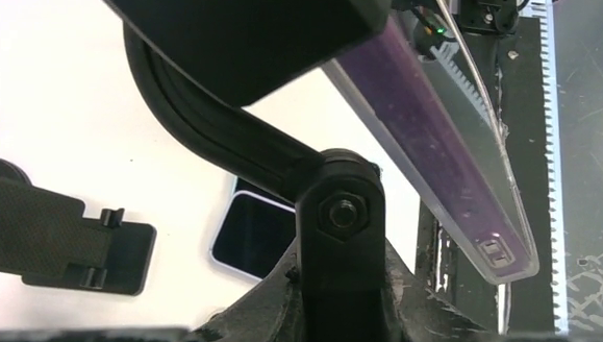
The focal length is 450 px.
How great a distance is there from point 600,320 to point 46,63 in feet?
2.143

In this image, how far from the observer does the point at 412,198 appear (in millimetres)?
456

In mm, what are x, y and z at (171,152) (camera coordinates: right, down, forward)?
(-137, -19, 497)

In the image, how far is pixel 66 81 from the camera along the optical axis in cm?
54.2

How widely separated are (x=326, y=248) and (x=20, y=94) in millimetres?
549

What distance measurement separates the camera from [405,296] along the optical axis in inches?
3.60

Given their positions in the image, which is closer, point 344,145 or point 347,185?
point 347,185

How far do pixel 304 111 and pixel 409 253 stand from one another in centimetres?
19.3

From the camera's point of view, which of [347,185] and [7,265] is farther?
[7,265]

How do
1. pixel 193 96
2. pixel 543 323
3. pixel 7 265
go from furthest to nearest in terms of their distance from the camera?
pixel 543 323
pixel 7 265
pixel 193 96

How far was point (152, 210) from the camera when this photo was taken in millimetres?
473

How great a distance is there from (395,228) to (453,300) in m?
0.089

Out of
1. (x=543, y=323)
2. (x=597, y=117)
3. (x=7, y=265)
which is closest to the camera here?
(x=7, y=265)

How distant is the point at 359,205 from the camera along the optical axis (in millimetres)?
101

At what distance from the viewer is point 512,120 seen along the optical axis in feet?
1.571

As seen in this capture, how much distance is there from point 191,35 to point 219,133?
1.34 inches

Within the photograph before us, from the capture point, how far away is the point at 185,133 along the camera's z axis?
105 millimetres

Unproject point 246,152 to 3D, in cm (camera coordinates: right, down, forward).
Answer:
(-1.2, -0.4, 10.5)

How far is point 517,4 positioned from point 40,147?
56.9 cm

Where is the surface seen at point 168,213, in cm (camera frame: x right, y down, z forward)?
(-13.3, 4.3, 47.0)

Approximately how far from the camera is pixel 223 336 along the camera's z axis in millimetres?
74

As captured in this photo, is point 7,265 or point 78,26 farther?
point 78,26

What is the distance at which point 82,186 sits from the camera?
489 millimetres
